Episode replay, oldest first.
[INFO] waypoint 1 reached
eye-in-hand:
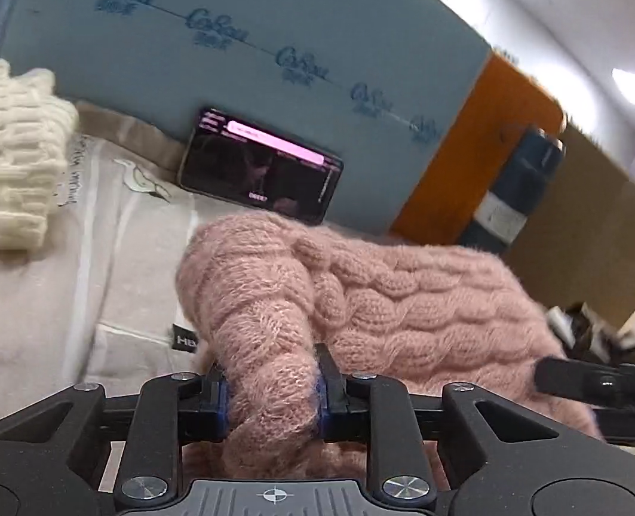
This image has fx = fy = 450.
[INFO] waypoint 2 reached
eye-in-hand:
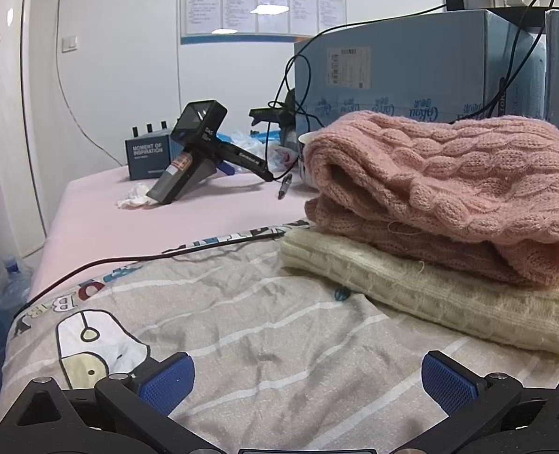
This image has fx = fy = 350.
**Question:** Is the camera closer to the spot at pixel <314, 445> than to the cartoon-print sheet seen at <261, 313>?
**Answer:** yes

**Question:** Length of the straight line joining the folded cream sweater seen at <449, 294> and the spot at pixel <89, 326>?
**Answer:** 247 mm

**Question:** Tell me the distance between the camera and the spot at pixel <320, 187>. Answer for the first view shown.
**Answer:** 441 mm

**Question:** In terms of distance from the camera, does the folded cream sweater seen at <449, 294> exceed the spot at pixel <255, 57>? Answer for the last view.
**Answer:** no

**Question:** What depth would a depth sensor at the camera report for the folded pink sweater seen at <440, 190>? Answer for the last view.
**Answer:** 206 mm

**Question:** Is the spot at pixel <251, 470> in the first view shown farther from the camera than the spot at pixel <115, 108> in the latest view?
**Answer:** no

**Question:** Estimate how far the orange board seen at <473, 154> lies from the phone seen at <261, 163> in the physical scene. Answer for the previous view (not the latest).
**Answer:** 310 mm

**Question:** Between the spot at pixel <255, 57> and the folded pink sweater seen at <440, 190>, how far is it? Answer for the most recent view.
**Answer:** 2002 mm

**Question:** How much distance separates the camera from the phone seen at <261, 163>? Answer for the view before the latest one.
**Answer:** 398 mm

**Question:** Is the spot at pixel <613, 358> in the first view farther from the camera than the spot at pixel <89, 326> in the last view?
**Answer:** yes

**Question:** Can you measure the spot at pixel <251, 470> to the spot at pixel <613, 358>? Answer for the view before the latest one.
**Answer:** 513 mm

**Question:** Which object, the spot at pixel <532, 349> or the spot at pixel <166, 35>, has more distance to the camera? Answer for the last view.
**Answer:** the spot at pixel <166, 35>

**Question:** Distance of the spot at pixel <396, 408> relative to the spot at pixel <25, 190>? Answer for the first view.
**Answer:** 185 mm

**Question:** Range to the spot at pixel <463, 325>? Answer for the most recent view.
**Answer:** 194 mm

